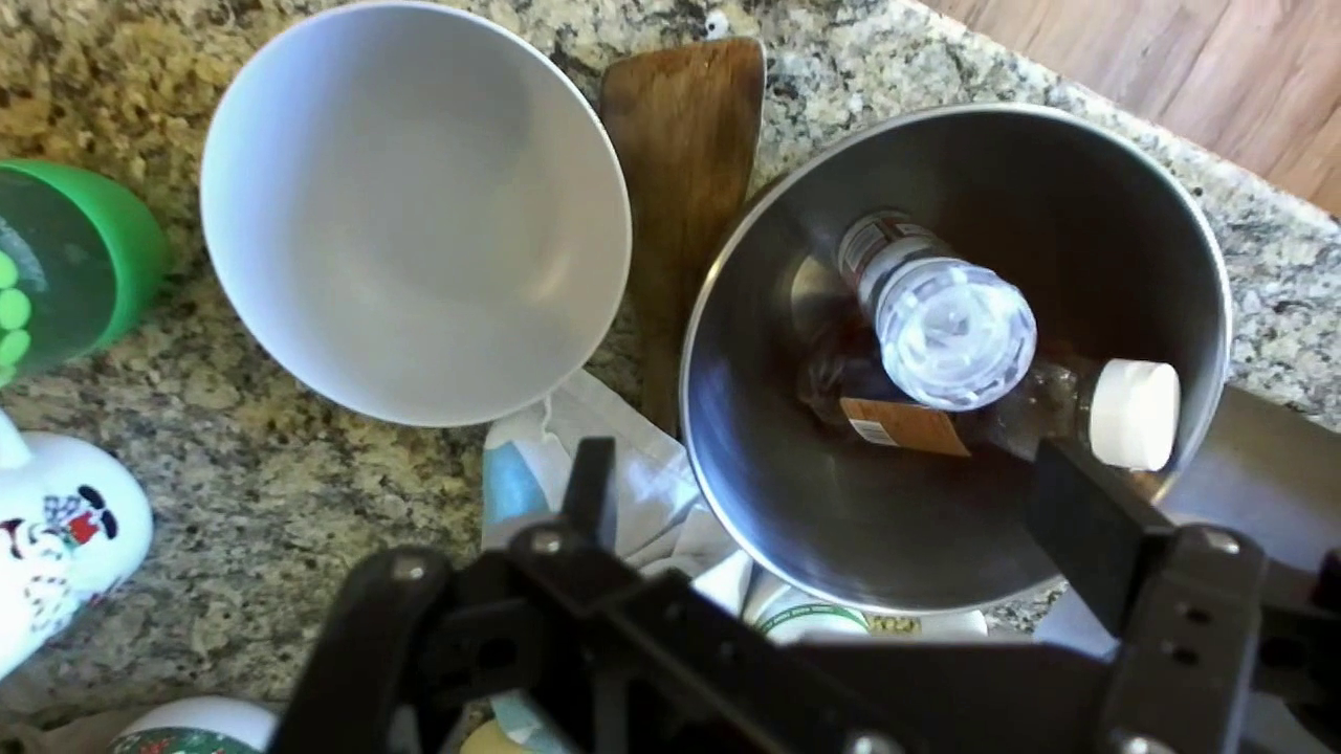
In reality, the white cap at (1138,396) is 3.1 cm wide.
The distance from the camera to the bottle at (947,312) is 26.7 cm.
